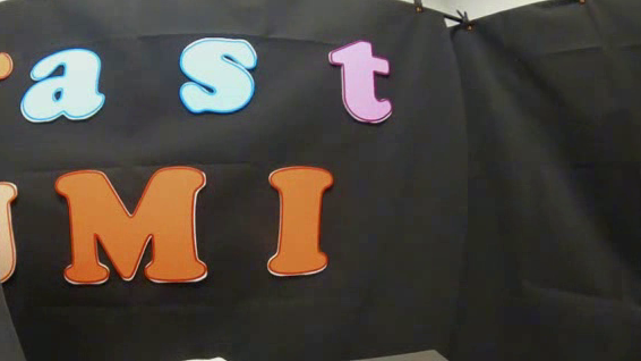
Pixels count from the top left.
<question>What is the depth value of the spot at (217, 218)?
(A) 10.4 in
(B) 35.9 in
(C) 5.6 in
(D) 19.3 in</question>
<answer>B</answer>
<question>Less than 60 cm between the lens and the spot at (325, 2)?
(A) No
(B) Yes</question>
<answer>A</answer>
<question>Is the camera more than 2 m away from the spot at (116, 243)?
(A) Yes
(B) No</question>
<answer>B</answer>
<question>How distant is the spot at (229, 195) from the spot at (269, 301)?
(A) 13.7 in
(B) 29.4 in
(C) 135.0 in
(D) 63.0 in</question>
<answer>A</answer>
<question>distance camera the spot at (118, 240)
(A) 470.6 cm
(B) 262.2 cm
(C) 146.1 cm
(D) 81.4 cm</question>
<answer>D</answer>
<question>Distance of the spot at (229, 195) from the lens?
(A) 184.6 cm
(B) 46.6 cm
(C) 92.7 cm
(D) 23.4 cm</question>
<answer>C</answer>
